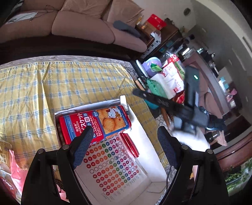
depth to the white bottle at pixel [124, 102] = 11 in
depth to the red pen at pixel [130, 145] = 11 in
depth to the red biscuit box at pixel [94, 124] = 7 in
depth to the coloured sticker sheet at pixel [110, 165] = 8 in
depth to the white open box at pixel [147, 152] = 10 in
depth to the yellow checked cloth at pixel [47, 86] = 8 in
